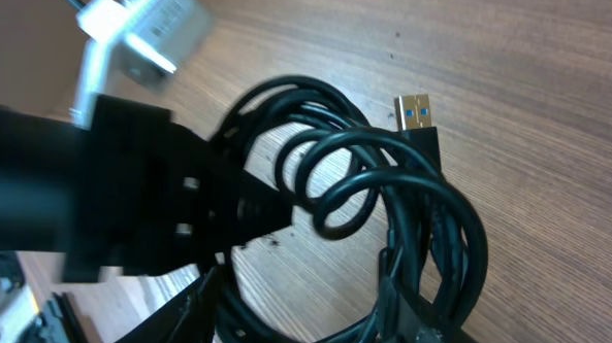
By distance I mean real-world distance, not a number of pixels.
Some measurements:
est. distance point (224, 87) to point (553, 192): 403 millimetres
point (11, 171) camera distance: 113 millimetres
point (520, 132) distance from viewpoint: 291 millimetres
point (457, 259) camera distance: 135 millimetres
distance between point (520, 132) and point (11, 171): 341 millimetres
